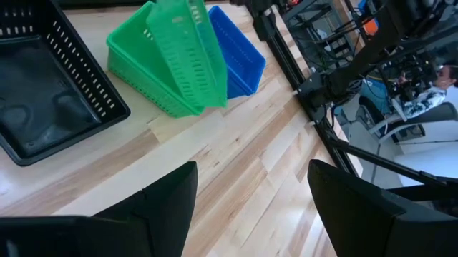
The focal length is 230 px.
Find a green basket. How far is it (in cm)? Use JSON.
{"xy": [137, 63], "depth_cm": 29.7}
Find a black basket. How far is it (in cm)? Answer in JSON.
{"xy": [62, 103], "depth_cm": 27.3}
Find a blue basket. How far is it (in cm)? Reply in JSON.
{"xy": [245, 61], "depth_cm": 51.5}
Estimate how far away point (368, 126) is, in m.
2.495
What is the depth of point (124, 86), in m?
0.340
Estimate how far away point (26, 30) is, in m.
0.261
